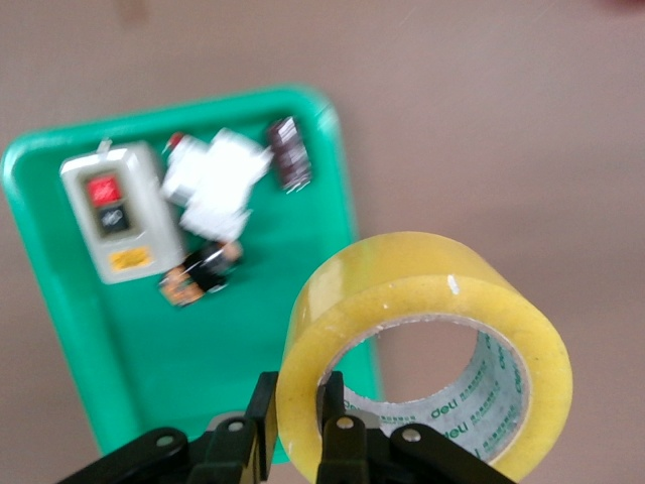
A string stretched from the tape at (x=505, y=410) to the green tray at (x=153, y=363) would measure 323 mm.
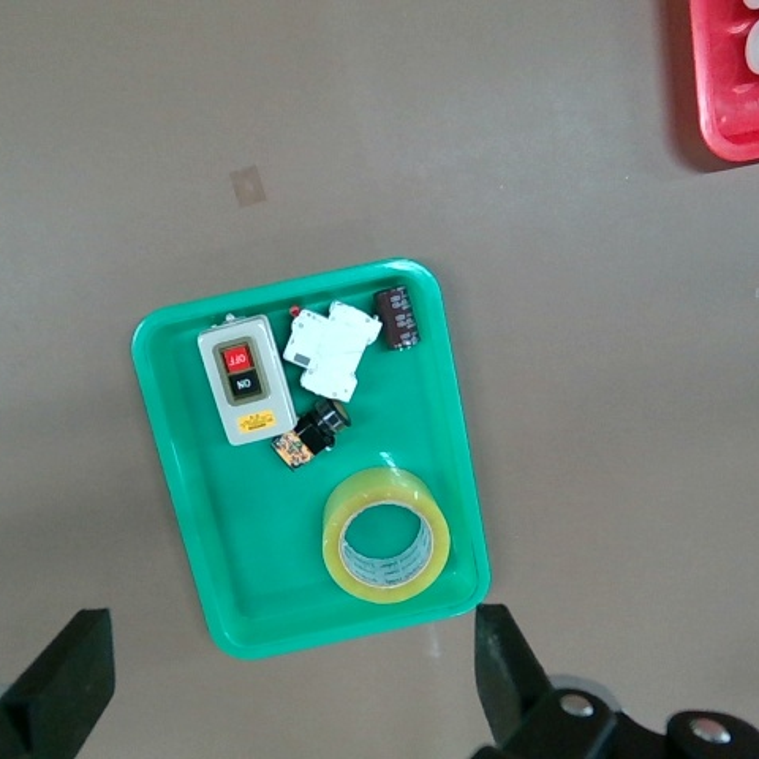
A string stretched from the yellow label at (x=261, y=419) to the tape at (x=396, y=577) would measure 191 mm.
